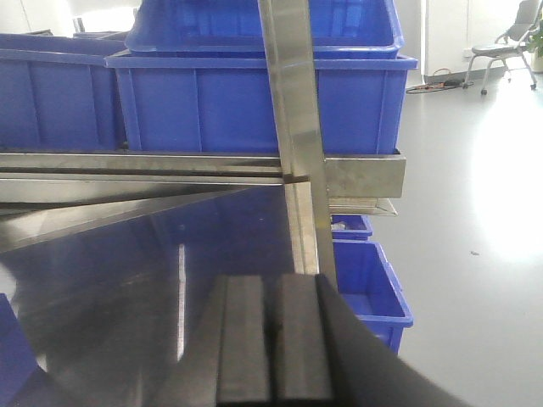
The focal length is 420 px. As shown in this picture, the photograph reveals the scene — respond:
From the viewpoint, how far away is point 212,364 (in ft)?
0.266

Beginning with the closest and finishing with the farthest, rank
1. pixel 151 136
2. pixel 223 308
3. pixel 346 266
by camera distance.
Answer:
pixel 223 308 < pixel 151 136 < pixel 346 266

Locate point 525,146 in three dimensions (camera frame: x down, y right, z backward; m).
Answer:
(-0.244, 1.509, -2.514)

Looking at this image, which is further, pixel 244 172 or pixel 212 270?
pixel 244 172

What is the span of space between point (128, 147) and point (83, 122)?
0.276 ft

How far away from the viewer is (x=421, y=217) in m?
1.943

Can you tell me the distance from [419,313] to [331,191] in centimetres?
89.1

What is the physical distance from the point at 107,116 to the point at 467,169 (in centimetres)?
212.3

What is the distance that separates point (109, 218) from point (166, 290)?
0.234 m

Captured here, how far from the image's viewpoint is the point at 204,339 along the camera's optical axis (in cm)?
8.9

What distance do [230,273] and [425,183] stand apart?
2.072 metres

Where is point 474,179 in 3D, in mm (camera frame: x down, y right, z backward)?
(-43, 1069, -2222)

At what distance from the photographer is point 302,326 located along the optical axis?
0.092m

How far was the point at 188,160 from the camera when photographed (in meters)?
0.663

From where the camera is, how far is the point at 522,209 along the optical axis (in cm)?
186.9

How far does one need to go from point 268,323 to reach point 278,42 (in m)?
0.505

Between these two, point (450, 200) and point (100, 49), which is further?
point (450, 200)

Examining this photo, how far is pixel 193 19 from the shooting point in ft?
2.952

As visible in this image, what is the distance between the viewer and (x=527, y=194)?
1.986 meters

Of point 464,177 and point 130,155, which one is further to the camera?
point 464,177

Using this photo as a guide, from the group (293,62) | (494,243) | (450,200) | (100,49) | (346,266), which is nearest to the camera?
(293,62)

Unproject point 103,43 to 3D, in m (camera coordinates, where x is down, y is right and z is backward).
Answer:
(-0.294, -0.341, -0.862)

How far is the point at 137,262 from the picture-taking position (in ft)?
1.496
